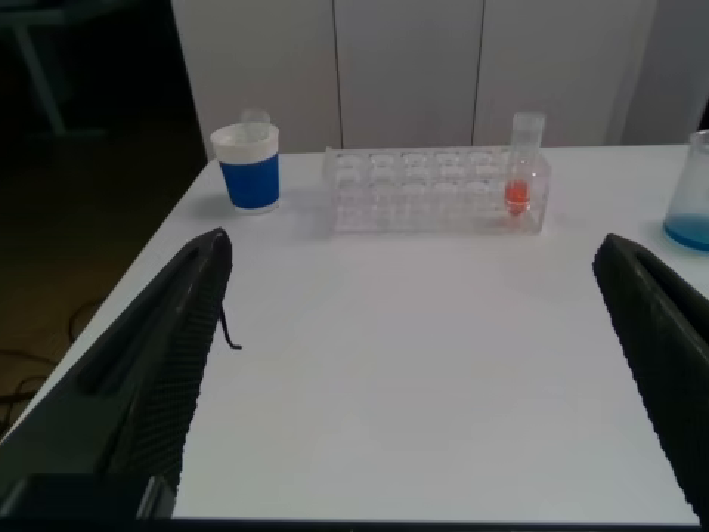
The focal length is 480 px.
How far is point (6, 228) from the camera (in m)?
2.092
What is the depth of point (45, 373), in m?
1.391
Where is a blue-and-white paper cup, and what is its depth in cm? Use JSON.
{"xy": [247, 155], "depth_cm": 52.7}
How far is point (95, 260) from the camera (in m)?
1.871
